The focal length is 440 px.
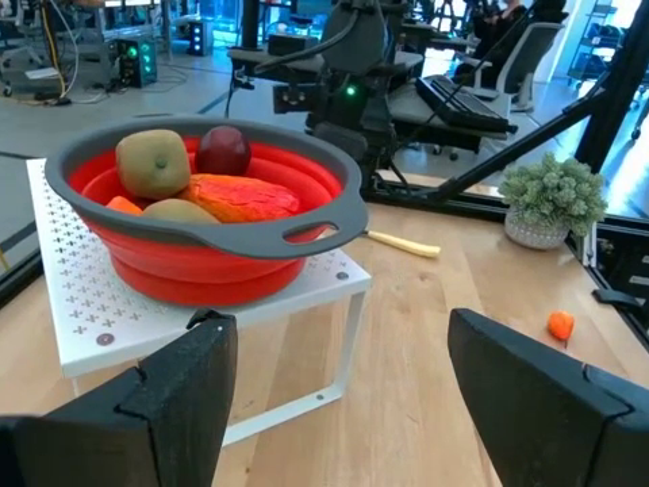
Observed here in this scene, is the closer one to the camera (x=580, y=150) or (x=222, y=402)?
(x=222, y=402)

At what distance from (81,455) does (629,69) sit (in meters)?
0.821

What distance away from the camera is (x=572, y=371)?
0.073 metres

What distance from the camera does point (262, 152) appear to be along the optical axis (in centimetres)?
37.3

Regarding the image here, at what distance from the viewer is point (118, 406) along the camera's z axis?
0.195ft

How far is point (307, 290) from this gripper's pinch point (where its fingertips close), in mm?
206

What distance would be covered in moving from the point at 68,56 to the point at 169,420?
5.155 meters

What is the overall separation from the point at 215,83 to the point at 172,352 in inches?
216.63

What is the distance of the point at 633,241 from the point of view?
78.5 centimetres

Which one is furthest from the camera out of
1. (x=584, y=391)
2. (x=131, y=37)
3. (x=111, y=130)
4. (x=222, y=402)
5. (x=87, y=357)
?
(x=131, y=37)

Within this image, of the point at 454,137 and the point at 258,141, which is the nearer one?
the point at 258,141

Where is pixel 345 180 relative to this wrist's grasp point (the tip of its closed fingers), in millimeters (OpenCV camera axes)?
(10, -63, 190)

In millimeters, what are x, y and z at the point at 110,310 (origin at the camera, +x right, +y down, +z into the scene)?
(-135, 42, 267)

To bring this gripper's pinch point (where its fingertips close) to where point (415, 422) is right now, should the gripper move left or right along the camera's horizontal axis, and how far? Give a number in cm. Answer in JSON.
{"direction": "right", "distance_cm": 7.7}

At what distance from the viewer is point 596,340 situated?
1.753 ft

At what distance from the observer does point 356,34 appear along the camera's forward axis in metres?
0.429

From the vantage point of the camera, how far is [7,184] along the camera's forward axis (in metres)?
2.465

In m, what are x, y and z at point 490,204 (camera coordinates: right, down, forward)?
(0.299, -0.070, 0.809)

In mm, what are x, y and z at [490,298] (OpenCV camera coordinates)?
(215, 72, 581)

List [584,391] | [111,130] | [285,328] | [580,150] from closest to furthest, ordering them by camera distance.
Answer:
1. [584,391]
2. [111,130]
3. [285,328]
4. [580,150]

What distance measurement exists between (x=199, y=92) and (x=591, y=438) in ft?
16.782

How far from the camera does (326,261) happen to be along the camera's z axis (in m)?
0.349

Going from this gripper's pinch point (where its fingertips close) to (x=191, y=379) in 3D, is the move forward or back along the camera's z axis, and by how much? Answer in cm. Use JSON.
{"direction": "back", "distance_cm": 3.8}

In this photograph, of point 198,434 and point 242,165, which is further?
point 242,165

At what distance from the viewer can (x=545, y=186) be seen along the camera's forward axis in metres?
0.652

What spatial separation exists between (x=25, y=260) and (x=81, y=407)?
53.2 centimetres

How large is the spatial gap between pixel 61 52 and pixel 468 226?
15.542ft
